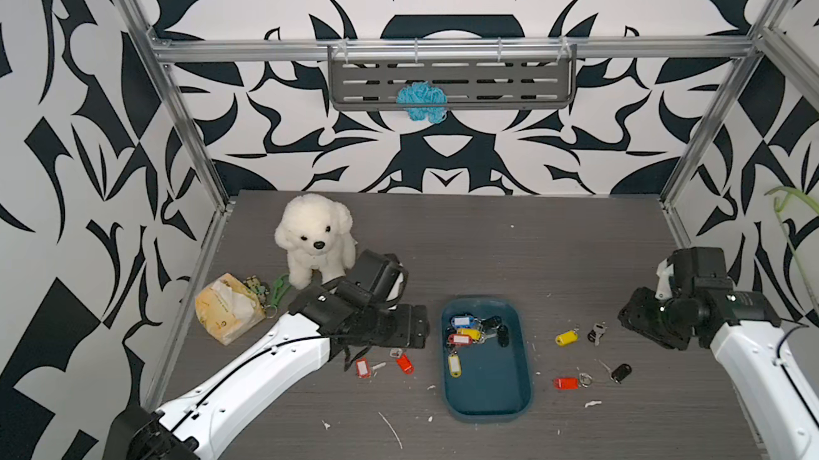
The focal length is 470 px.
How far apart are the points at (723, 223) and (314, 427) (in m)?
0.975
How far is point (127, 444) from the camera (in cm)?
41.3
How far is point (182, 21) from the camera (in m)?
0.909
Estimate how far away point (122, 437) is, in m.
0.414
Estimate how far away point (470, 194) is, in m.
1.257
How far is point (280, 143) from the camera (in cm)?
114.0
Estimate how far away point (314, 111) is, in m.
1.063
